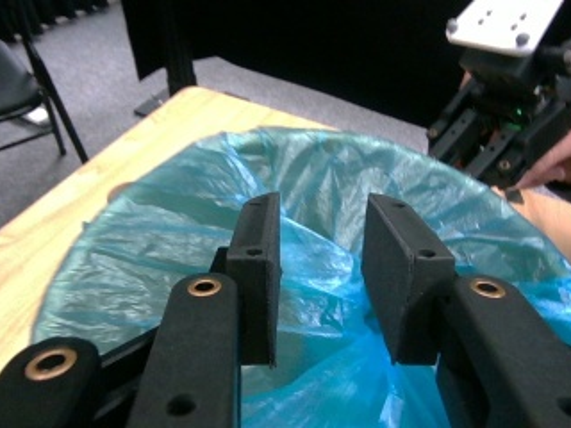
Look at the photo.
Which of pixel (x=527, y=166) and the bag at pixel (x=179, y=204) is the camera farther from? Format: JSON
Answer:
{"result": "pixel (x=527, y=166)"}
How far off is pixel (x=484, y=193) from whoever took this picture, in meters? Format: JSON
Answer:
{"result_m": 0.196}
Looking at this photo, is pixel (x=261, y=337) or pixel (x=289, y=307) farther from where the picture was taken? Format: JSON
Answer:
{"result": "pixel (x=289, y=307)"}
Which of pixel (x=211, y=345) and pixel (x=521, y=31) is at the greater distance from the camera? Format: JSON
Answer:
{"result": "pixel (x=521, y=31)"}
